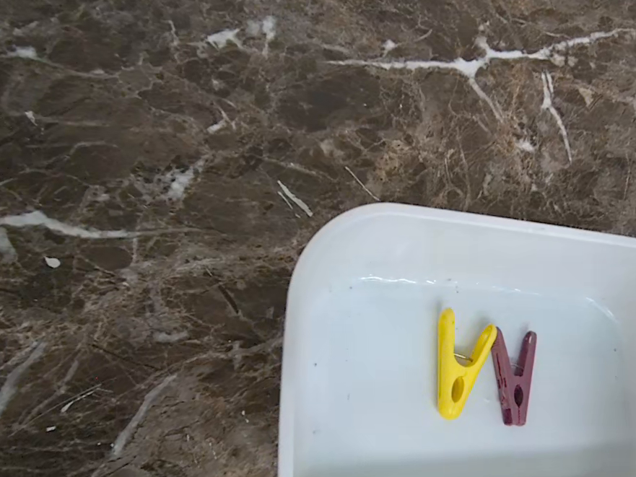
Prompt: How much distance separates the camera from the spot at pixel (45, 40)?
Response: 307mm

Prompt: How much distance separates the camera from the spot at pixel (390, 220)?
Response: 231mm

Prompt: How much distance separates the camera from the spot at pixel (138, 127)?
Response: 298mm

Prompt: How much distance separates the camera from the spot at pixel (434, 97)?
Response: 335mm

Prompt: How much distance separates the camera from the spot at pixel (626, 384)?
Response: 279mm

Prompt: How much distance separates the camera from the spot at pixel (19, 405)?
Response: 246mm

